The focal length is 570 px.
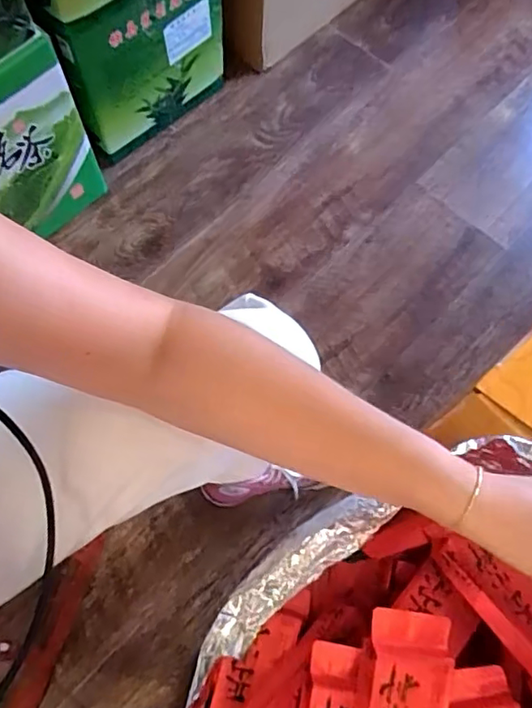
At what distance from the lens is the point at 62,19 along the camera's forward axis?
30.80 inches

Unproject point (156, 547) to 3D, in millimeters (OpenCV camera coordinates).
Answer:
(-161, 279, 812)

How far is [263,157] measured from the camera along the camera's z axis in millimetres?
1028

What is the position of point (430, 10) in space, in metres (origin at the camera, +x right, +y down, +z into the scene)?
(0.320, -0.681, 1.161)

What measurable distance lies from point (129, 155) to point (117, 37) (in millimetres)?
213

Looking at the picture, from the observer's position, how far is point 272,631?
45.0 cm

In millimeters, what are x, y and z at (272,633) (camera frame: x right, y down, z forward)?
(4, 221, 449)

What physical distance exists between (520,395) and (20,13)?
28.85 inches

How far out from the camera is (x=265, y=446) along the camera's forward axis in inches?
13.78

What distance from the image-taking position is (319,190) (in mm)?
1014

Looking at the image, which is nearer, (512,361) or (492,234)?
(512,361)

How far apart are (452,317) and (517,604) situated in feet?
1.954

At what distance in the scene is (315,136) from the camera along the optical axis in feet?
3.451

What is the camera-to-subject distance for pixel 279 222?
0.994m

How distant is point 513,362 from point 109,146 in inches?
30.39

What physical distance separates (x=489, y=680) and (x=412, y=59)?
1.121m

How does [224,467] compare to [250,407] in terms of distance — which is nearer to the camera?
[250,407]

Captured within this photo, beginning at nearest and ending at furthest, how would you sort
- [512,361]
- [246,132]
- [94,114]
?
[512,361] → [94,114] → [246,132]

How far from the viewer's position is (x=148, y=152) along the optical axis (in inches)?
40.57

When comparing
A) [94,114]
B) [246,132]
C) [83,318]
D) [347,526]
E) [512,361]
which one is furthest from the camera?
[246,132]

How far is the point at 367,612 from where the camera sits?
444mm

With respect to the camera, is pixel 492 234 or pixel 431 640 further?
pixel 492 234

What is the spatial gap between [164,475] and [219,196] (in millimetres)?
676
